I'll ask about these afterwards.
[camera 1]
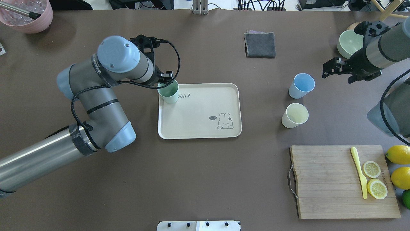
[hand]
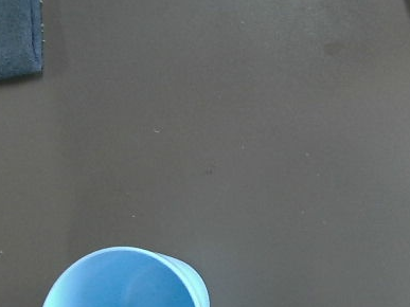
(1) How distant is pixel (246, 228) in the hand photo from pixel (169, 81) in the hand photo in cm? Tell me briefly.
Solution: It comes to 10.8 centimeters.
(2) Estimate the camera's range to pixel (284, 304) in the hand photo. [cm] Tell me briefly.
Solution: The depth is 29.2 centimeters.
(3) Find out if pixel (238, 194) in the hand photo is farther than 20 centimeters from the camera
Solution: Yes.
